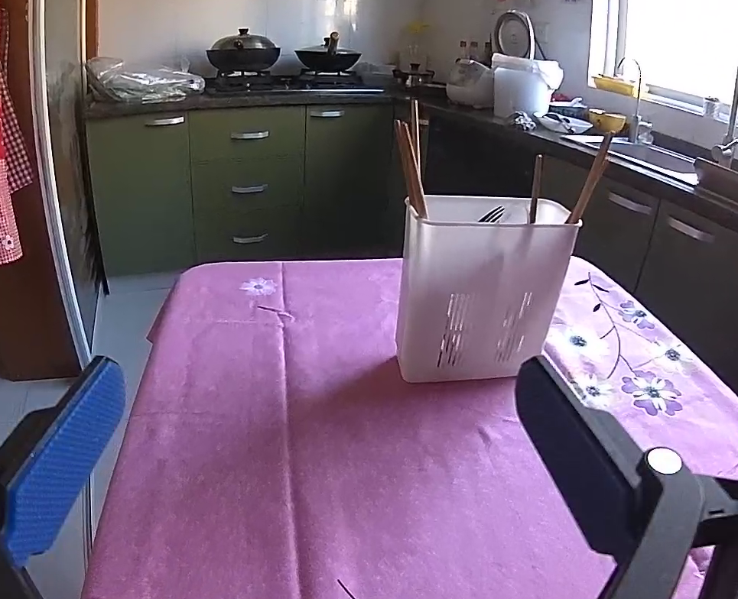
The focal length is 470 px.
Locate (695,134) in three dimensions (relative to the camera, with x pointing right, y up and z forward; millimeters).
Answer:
(1116, 491, 1226)

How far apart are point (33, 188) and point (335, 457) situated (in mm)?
1107

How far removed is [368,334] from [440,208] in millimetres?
158

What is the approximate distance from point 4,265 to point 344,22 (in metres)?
1.981

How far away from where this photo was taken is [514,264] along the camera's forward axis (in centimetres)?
36.5

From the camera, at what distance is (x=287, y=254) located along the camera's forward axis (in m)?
2.062

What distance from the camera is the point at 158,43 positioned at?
177.8 cm

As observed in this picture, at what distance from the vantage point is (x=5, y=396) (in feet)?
3.856

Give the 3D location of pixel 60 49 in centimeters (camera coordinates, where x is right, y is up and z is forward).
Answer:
(-96.5, 76.4, 108.7)

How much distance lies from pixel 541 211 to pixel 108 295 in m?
1.859

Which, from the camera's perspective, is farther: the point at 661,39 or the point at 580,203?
the point at 661,39

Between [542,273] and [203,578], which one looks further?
[542,273]

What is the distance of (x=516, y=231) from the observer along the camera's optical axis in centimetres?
34.9

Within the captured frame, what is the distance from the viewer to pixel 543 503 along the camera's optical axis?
30.8 centimetres

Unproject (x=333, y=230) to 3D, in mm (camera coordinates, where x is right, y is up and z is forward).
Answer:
(-161, 311, 2096)

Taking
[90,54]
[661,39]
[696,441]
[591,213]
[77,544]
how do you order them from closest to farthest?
[696,441]
[77,544]
[591,213]
[661,39]
[90,54]

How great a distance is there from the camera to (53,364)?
4.100ft

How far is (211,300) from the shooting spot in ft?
1.699

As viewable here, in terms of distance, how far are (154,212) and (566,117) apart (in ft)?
5.170

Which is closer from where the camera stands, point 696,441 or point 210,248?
point 696,441

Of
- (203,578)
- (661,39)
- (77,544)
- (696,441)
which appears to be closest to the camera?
(203,578)

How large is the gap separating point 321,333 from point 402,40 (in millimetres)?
2329

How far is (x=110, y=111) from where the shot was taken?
1430 mm
